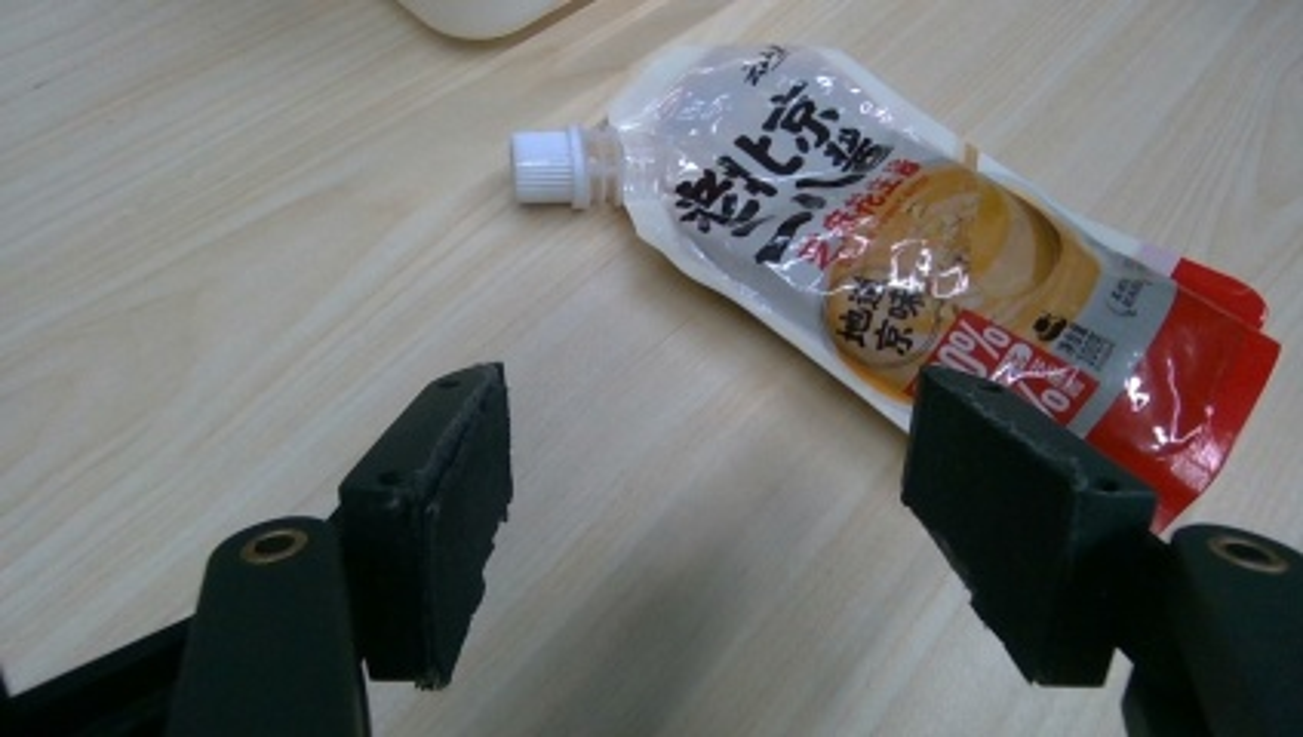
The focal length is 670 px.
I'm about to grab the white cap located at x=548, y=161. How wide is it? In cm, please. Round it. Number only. 2
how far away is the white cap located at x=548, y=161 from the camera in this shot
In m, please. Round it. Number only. 0.16
